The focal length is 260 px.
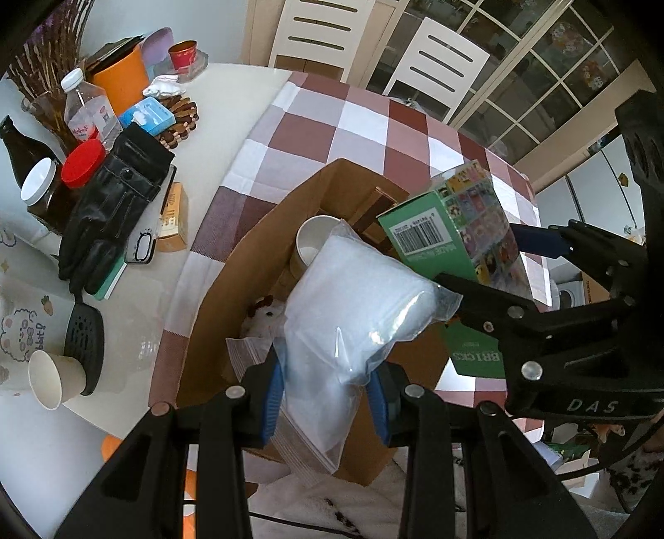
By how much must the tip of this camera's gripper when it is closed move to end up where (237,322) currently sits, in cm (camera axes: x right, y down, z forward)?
(-8.8, 1.0, 11.1)

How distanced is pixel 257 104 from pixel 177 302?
0.400 meters

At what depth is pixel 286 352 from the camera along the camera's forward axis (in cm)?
11.4

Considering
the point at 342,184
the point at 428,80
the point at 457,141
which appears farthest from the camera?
the point at 428,80

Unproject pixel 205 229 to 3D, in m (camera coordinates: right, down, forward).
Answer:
(-0.164, -0.067, 0.320)

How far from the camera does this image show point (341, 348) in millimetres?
103

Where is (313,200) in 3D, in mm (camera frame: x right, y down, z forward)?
(-12, -76, 243)

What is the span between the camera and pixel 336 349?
0.339 feet

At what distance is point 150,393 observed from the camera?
250 mm

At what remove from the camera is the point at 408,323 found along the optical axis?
0.105m

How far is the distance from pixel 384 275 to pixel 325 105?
0.494m

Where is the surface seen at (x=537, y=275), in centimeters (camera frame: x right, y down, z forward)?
(54.1, -0.8, 48.6)

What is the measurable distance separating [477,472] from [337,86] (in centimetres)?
66.8

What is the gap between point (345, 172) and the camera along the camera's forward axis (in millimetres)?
222

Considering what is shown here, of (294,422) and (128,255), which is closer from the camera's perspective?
(294,422)

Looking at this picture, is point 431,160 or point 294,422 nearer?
point 294,422

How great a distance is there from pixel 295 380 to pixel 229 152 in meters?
0.392

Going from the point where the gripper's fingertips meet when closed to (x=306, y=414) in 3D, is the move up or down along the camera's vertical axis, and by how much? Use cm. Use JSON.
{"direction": "down", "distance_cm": 3.0}

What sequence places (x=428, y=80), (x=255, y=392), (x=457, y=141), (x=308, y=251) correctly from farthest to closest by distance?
(x=428, y=80) → (x=457, y=141) → (x=308, y=251) → (x=255, y=392)

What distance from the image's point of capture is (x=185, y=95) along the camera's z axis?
38.6 centimetres

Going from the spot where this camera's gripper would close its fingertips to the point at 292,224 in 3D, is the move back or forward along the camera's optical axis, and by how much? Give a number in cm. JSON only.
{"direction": "forward", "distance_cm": 10.3}

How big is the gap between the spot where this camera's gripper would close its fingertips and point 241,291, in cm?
10.7

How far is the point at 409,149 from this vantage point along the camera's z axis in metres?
0.468

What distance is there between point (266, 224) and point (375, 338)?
119 mm

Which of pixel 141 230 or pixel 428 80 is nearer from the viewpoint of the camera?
pixel 141 230

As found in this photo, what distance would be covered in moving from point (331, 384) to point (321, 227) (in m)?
0.215

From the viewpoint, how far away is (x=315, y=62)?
90.2cm
